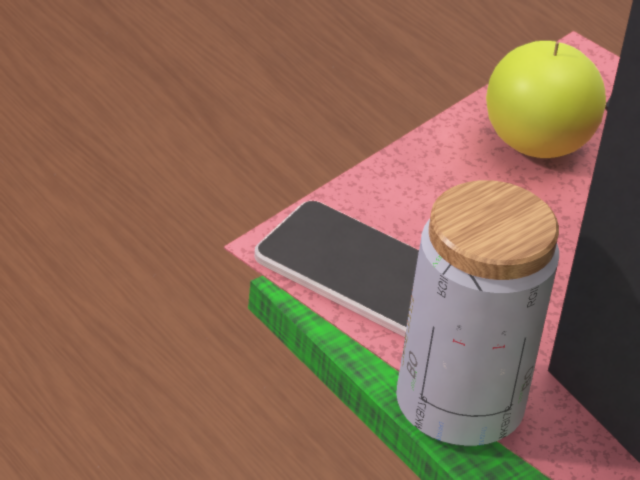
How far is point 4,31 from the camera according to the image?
2.683 meters

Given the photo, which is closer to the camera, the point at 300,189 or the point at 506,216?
the point at 506,216

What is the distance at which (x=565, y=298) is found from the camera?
122.4 cm

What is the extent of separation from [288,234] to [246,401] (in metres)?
0.898

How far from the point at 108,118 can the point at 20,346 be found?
1.402ft

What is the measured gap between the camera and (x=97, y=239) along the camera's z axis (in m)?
2.386

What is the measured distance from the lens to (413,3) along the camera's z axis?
2820 mm

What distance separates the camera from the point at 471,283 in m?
1.122

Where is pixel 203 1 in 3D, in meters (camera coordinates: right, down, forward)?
(-0.161, -0.329, 2.777)

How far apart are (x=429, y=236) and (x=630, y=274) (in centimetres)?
12.1

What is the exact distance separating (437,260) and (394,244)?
199 millimetres

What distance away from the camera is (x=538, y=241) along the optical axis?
1127 millimetres

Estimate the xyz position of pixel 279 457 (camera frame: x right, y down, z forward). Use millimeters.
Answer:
(-43, 232, 2148)

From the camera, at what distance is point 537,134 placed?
138.6 cm

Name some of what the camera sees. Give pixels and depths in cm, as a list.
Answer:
- jar [477,312]: 113.2 cm

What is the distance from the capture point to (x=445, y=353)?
116.0 cm

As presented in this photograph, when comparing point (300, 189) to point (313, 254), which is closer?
point (313, 254)

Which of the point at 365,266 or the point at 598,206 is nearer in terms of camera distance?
the point at 598,206
